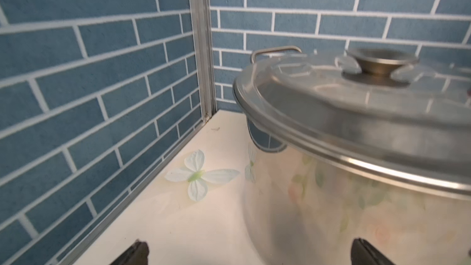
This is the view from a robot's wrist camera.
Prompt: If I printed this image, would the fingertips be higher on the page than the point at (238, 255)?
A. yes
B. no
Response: A.

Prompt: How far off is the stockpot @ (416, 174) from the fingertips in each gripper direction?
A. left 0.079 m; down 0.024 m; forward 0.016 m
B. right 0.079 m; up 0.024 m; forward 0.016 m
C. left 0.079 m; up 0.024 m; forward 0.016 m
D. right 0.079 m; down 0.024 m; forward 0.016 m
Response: B.

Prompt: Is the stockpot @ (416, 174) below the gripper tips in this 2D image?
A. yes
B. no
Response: B.

